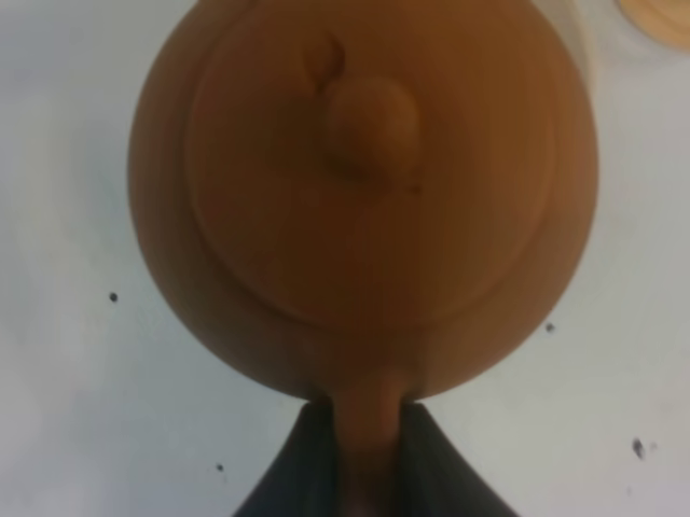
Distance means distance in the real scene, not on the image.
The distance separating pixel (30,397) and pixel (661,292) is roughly 26.4cm.
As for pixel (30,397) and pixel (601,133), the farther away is pixel (30,397).
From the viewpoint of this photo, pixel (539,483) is 27.0cm away.
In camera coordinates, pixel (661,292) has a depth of 25.2cm.
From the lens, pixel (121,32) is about 25.2cm away.
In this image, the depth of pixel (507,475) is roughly 27.1cm.
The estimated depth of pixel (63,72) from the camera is 25.8cm.
